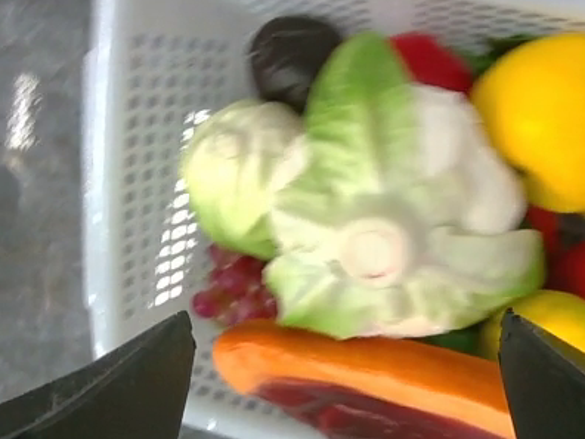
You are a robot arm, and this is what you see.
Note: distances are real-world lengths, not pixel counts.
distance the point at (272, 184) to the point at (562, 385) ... 17.8 centimeters
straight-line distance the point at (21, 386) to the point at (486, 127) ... 43.2 centimeters
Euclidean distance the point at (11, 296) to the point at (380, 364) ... 34.3 centimeters
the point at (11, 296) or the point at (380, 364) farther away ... The point at (11, 296)
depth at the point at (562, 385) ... 10.0 centimeters
